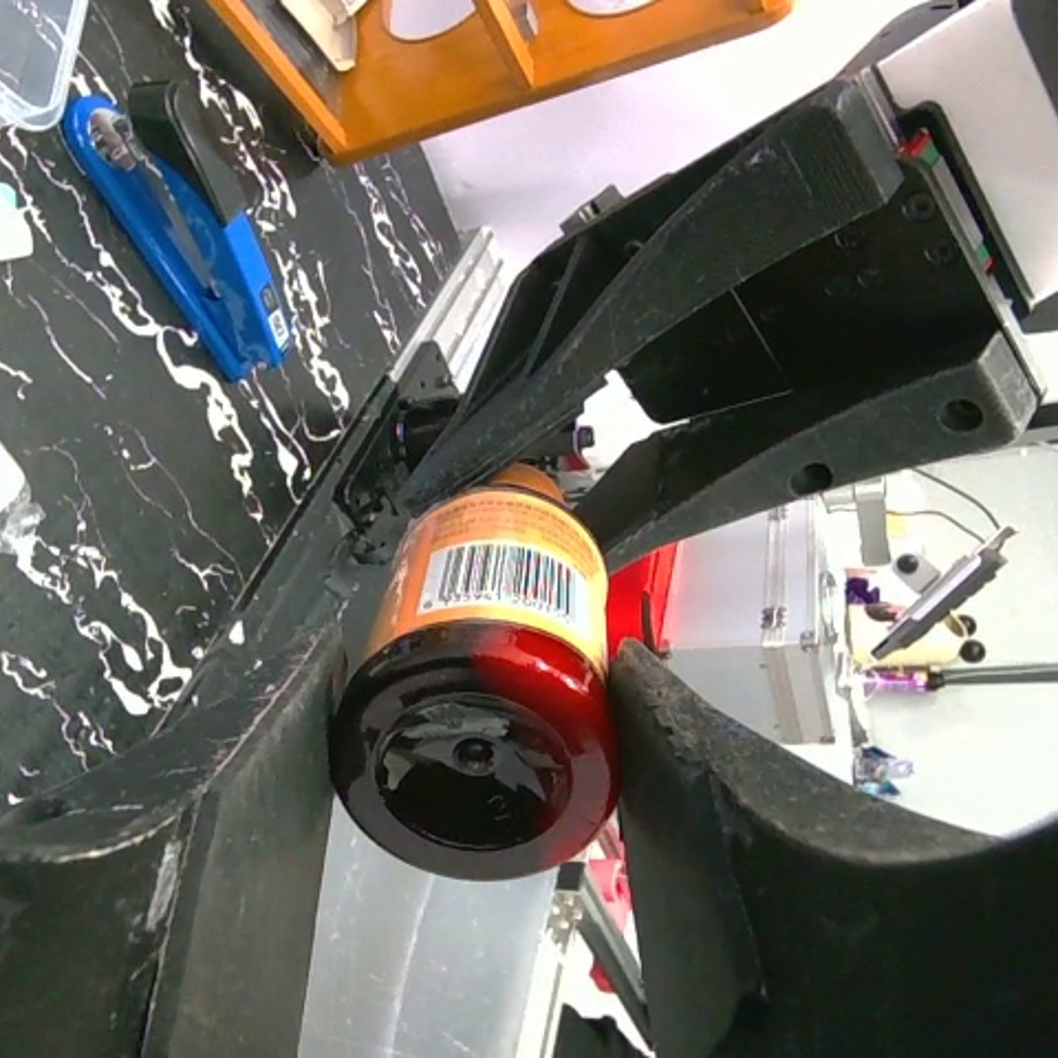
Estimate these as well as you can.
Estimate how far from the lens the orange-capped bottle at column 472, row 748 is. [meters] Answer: approximately 0.13m
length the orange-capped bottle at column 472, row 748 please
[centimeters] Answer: approximately 7cm
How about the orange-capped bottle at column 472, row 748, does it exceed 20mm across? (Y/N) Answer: Y
